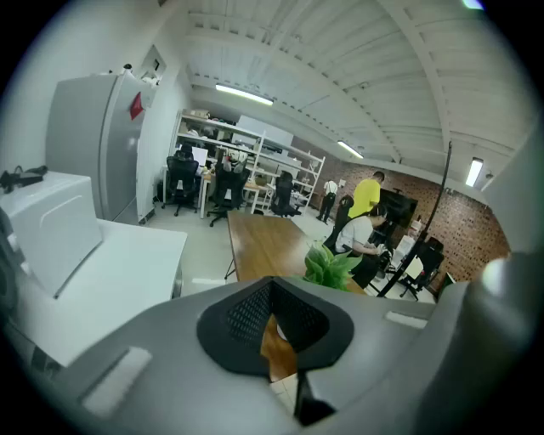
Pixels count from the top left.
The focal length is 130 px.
From the lens, the surface at column 162, row 162 is about 1.96 m away.
From the lens, the surface at column 320, row 130 is about 3.44 m away.
From the lens, the surface at column 382, row 176 is about 1.80 m away.
From the lens, the surface at column 230, row 307 is about 0.06 m away.
